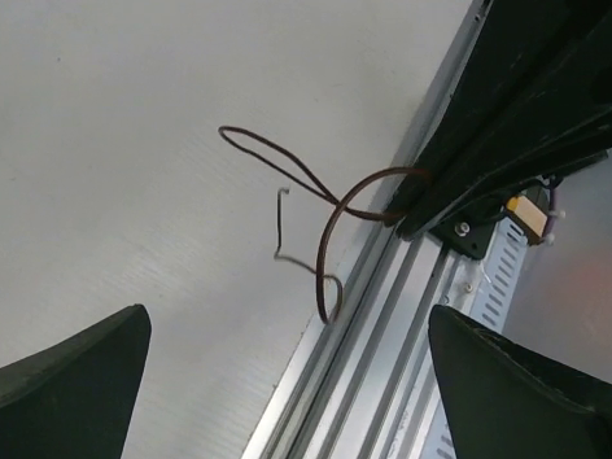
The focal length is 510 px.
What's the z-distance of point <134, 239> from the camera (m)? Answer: Approx. 0.348 meters.
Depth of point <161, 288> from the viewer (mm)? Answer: Approx. 345 millimeters.
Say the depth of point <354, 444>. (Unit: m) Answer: Approx. 0.368 meters.
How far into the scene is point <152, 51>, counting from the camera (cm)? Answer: Approx. 40.5 centimeters.
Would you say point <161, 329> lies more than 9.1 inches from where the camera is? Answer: Yes.
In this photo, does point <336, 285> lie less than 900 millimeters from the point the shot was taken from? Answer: Yes.
